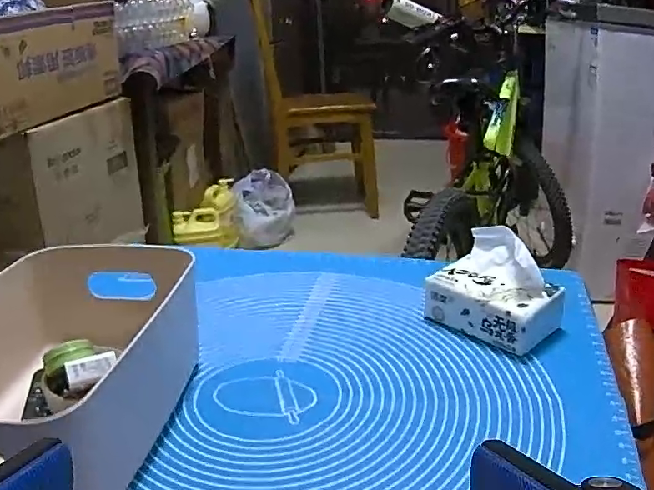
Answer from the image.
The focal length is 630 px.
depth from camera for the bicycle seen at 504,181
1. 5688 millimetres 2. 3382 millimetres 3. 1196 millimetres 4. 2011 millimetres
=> 3. 1196 millimetres
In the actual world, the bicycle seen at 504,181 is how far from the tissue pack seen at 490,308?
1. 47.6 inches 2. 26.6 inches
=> 2. 26.6 inches
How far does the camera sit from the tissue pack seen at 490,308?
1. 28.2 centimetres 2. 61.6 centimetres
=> 2. 61.6 centimetres
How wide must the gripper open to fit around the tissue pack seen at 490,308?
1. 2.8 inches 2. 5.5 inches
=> 1. 2.8 inches
